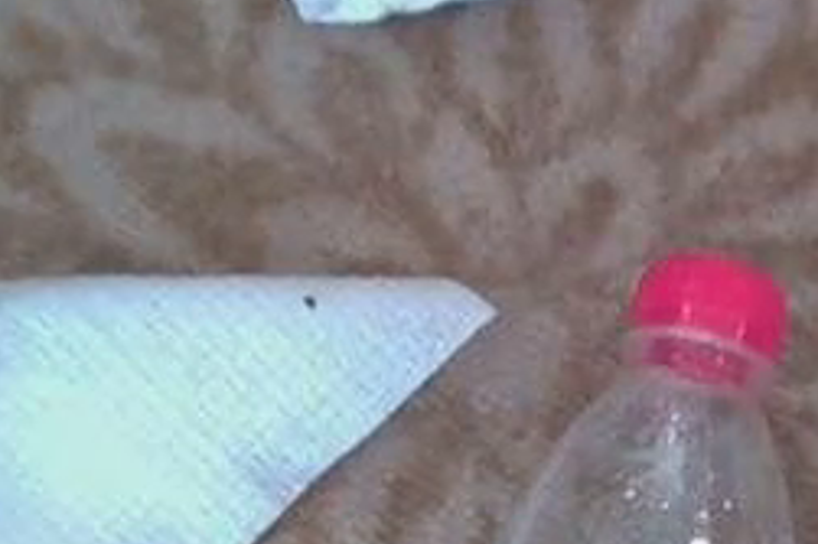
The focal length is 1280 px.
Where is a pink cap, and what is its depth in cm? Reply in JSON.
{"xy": [705, 294], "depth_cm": 26.4}
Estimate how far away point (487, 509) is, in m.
0.285
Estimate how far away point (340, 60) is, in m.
0.323
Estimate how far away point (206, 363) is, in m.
0.277
